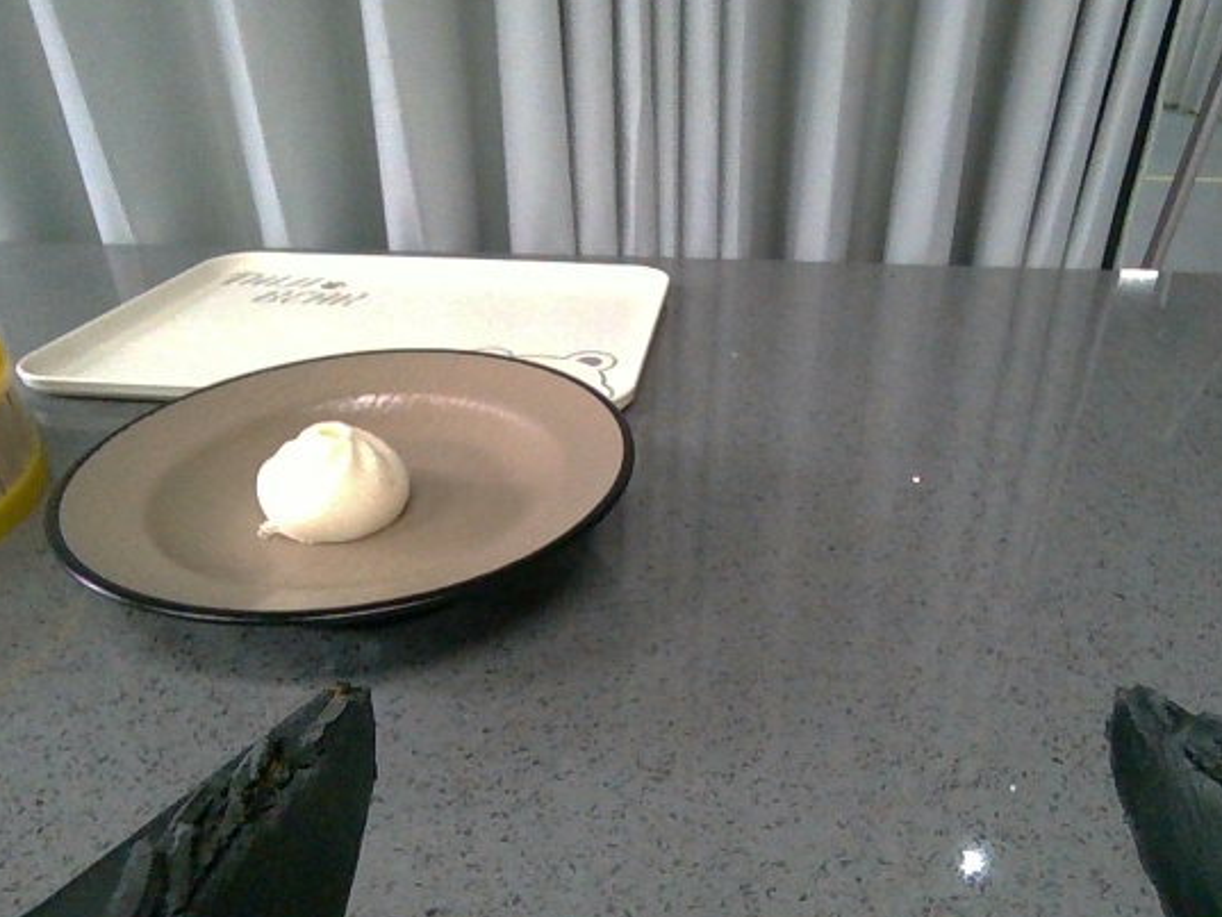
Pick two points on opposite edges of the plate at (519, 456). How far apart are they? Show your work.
Real size ≈ 21.5 cm
Edges: (49, 530), (630, 447)
Size in pixels = √((630 − 49)² + (530 − 447)²) = 587 px
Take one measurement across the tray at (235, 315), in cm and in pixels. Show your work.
Real size ≈ 38.1 cm
Edges: (88, 325), (652, 330)
Size in pixels = √((652 − 88)² + (330 − 325)²) = 564 px
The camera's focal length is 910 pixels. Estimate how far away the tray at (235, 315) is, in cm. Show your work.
Depth = focal length × real size ÷ size in pixels = 910 × 38.1 ÷ 564 = 61.5 cm
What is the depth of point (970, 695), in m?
0.318
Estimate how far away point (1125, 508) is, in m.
0.429
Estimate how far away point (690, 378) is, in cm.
56.5
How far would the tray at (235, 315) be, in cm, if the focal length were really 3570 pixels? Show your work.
Depth = focal length × real size ÷ size in pixels = 3570 × 38.1 ÷ 564 = 241.2 cm
